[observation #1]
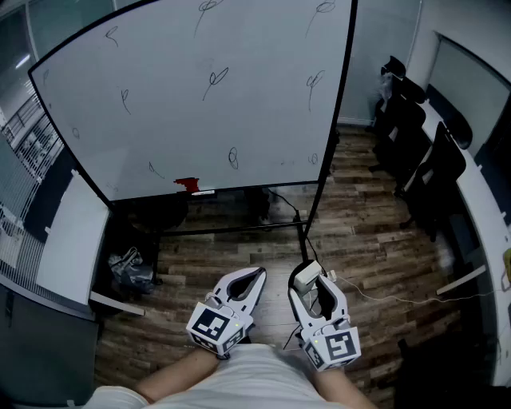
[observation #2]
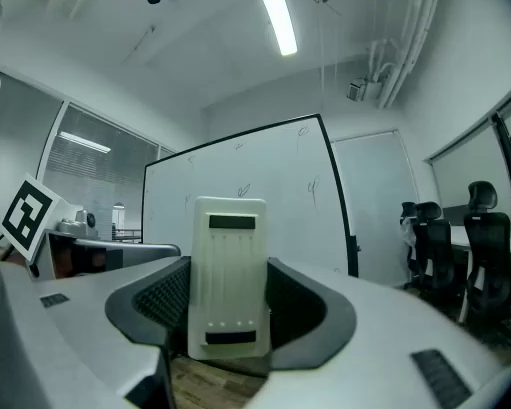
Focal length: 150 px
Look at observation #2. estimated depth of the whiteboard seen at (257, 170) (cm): 70.7
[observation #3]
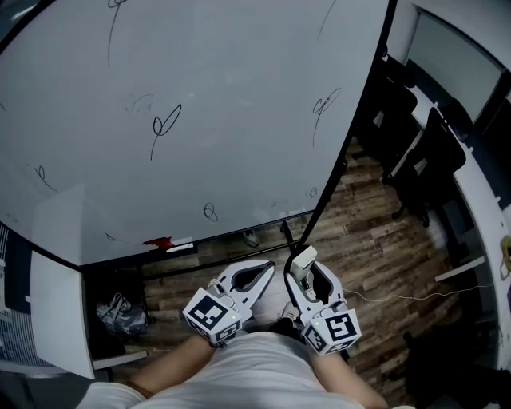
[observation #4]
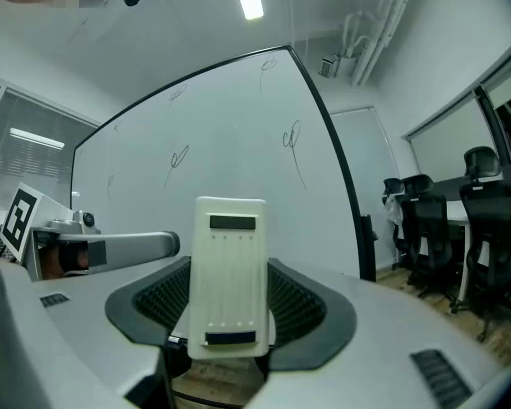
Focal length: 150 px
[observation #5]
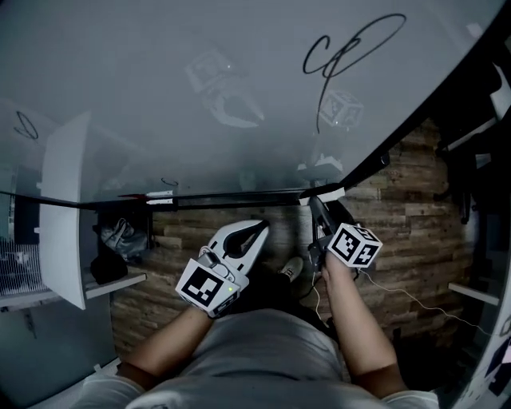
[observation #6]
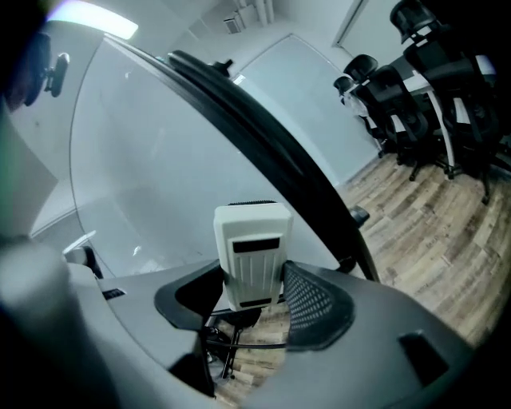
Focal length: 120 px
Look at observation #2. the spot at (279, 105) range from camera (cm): 239.7
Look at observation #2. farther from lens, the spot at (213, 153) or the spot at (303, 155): spot at (213, 153)
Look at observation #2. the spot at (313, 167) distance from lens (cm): 64.1
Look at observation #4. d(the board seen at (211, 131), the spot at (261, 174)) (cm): 18.8
